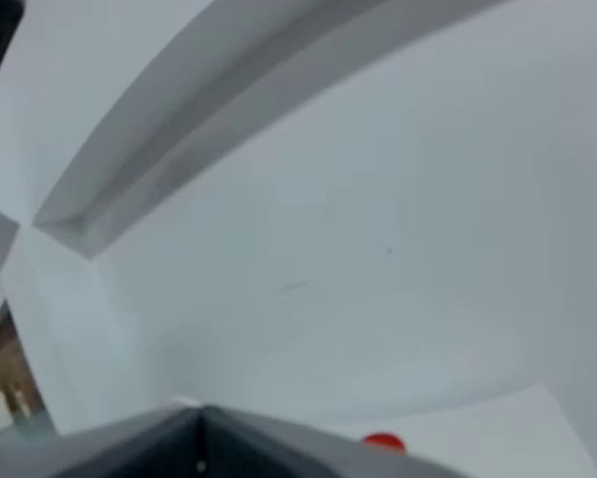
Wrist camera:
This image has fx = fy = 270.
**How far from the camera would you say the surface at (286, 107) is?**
46.7 centimetres

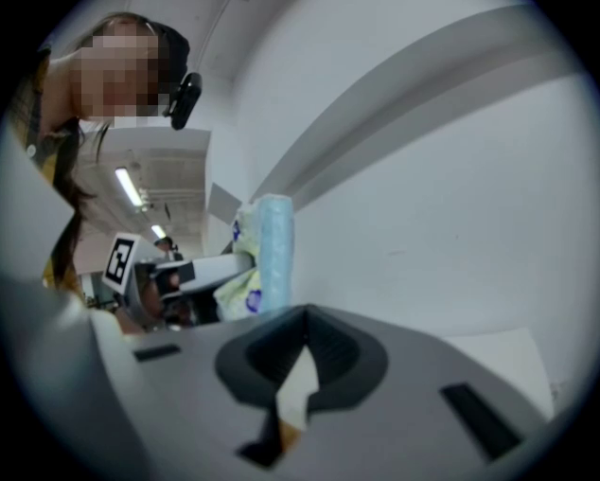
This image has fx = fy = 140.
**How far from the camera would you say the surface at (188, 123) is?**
64.4 centimetres

